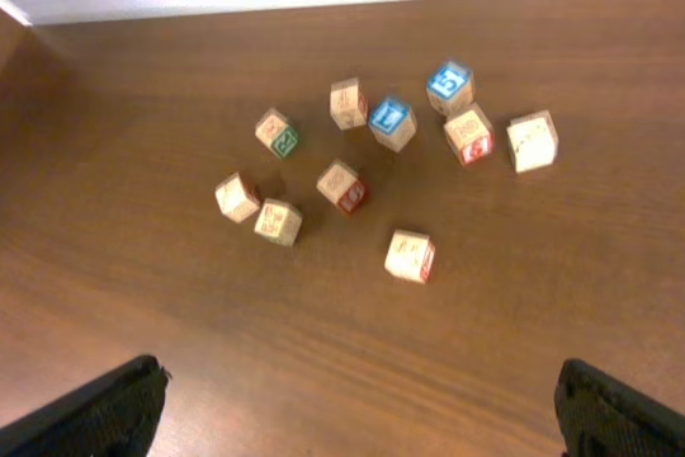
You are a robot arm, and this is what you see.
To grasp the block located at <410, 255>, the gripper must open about 1.4 in.
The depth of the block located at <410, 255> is 13.2 in.
